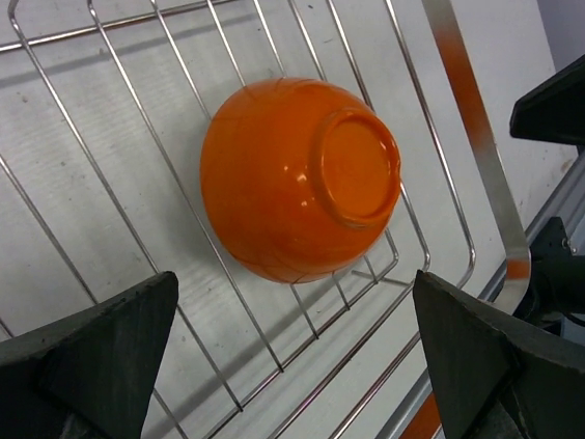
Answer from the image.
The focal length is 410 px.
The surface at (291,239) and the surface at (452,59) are 5 in apart.
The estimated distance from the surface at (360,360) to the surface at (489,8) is 16 in.
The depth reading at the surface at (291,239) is 7 in.
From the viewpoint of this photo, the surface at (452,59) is 8 in away.
